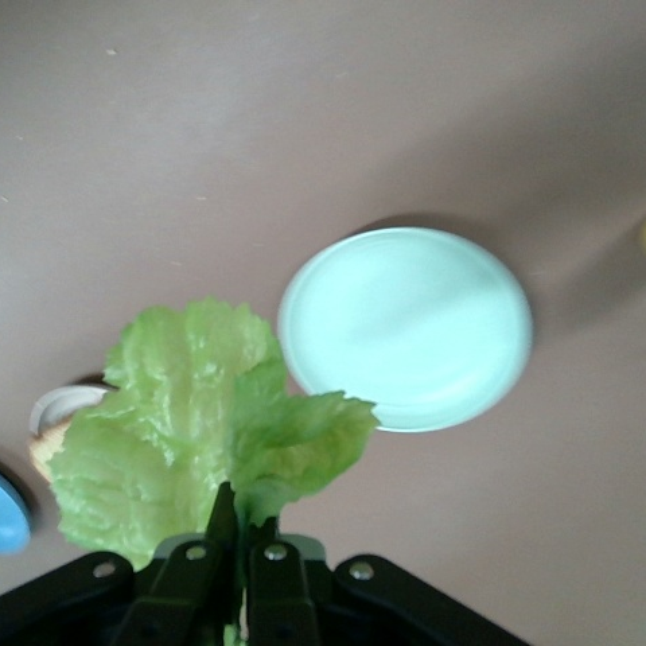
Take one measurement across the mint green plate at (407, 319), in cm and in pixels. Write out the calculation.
Actual size ≈ 20.1 cm
Edges: (297, 273), (517, 379)
Apparent size = √((517 - 297)² + (379 - 273)²) = 244 px
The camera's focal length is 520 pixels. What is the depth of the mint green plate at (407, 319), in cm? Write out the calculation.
Depth = focal length · actual size / apparent size = 520 · 20.1 / 244 = 42.8 cm
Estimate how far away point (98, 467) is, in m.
0.17
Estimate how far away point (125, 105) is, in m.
0.41
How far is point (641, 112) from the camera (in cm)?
33.5
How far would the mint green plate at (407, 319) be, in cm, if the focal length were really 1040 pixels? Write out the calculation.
Depth = focal length · actual size / apparent size = 1040 · 20.1 / 244 = 85.7 cm
